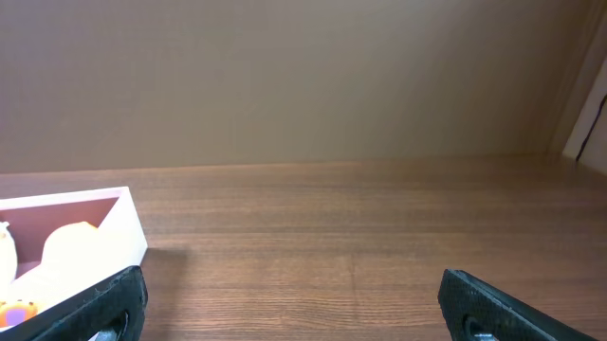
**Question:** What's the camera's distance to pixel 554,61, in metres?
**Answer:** Roughly 0.562 metres.

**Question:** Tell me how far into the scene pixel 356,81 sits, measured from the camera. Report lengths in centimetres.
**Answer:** Roughly 57.4 centimetres.

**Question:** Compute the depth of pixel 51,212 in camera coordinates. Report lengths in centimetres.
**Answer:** Roughly 36.0 centimetres.

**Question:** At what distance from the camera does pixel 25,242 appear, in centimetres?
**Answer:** Roughly 37.3 centimetres.

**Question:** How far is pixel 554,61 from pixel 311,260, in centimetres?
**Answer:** Roughly 58.3 centimetres.

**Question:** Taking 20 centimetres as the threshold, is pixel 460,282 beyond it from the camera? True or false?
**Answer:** False.

